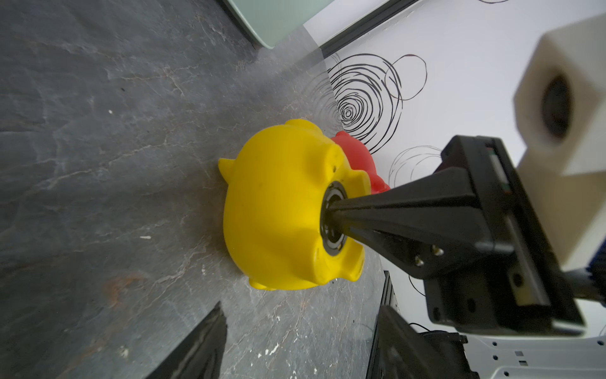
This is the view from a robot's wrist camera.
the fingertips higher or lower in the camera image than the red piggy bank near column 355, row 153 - lower
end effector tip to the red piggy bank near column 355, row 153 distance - 0.217 meters
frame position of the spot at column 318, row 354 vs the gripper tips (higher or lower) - lower
